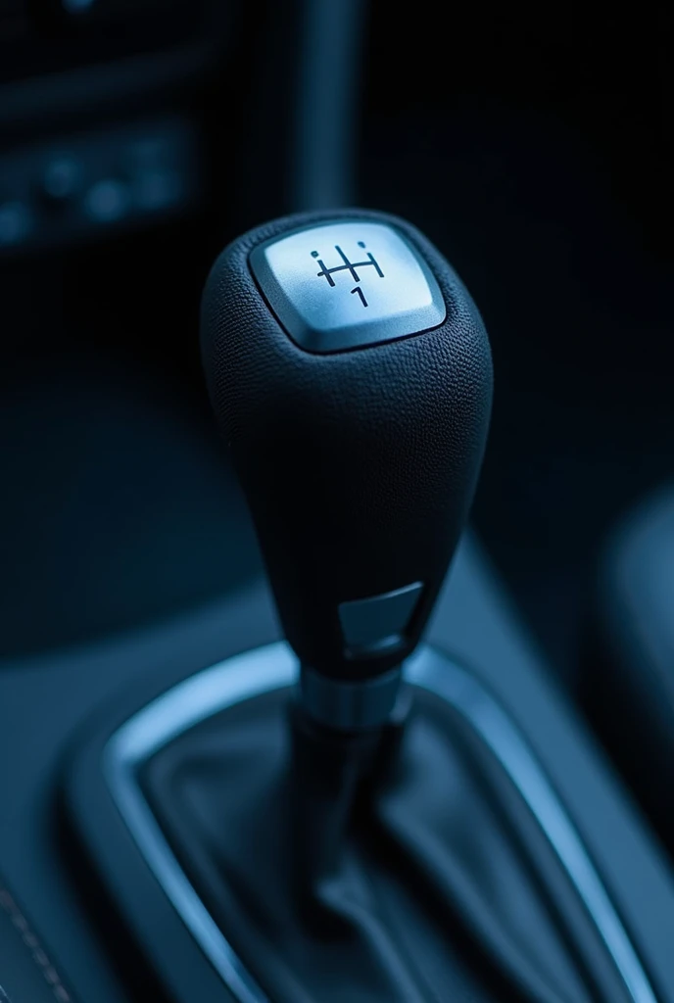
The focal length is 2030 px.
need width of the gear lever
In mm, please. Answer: 50 millimetres
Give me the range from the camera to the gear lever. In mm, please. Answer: 381 millimetres
